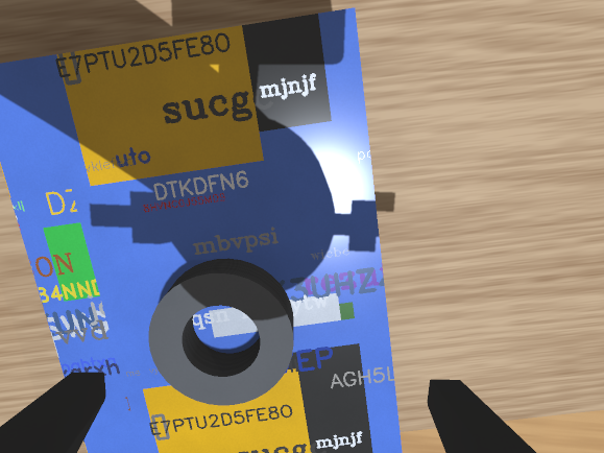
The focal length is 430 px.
The distance separating the book near (190, 192) and the spot at (48, 66) is roughly 7.3 centimetres.
The distance separating the spot at (193, 55) and the spot at (386, 370) is roughly 16.0 centimetres.
The distance separating the spot at (319, 51) and the spot at (330, 429) is roughly 17.1 centimetres.
The distance separating the spot at (426, 145) and the spot at (258, 288) is roughly 10.9 centimetres.
In camera coordinates, the book near (190, 192) has a depth of 18.1 centimetres.
The depth of the spot at (330, 429) is 20.9 centimetres.
Judging by eye, the spot at (386, 370) is 20.2 centimetres from the camera.
The estimated depth of the spot at (426, 145) from the camera is 21.1 centimetres.
